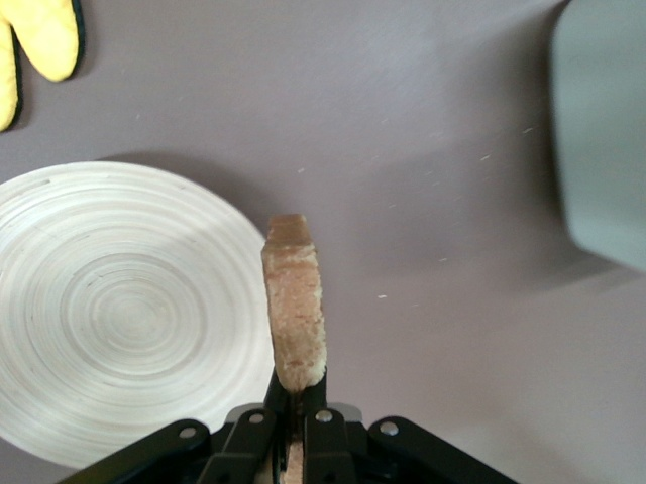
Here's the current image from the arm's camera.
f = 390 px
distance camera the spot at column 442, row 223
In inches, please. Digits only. 15
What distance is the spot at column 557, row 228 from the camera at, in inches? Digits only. 16
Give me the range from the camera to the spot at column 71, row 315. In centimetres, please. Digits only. 36
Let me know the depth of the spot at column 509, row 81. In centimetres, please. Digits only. 36
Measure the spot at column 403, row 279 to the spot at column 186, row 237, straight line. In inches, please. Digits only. 9
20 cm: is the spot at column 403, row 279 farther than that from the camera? Yes.
